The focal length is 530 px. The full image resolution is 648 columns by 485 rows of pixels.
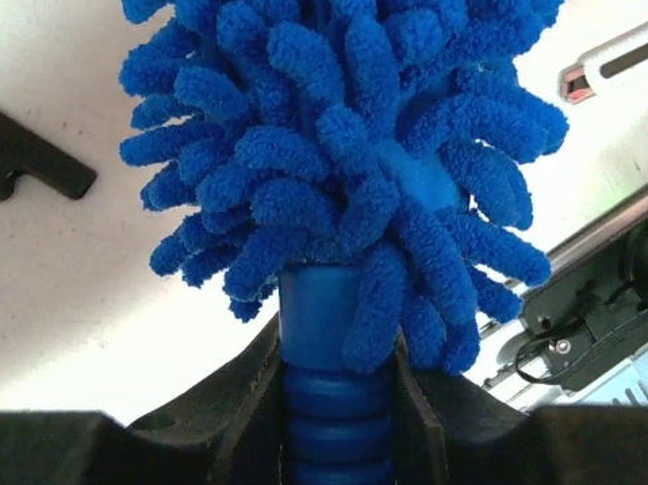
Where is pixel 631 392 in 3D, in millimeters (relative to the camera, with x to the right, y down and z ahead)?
(205, 100, 342)

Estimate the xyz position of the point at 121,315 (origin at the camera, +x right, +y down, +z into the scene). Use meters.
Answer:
(-0.118, 0.043, 0.311)

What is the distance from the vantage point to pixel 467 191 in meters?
0.11

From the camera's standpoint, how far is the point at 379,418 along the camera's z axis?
105 millimetres

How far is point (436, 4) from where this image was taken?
0.315ft

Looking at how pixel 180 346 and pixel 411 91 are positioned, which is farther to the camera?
pixel 180 346

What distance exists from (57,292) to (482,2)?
28.7 centimetres

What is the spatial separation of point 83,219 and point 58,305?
5.2 cm

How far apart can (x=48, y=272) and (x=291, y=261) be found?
0.822ft

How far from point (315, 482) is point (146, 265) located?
23.7 cm

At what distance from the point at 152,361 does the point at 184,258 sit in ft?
0.69

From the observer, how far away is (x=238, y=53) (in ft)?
0.34

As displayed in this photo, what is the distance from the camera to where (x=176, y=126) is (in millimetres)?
120

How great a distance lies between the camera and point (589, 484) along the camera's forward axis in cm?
3.4

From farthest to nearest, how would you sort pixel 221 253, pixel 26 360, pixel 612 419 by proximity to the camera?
pixel 26 360, pixel 221 253, pixel 612 419

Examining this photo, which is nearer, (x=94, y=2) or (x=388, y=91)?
(x=388, y=91)

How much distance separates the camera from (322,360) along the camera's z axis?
103mm

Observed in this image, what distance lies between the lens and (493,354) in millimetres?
336

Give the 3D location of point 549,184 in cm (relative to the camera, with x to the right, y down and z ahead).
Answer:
(14.7, -3.8, 34.0)

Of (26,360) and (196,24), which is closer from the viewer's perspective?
(196,24)

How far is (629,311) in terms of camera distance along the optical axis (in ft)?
1.09

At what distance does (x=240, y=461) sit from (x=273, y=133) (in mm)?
59

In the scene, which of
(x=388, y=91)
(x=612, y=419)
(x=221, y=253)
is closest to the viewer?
(x=612, y=419)
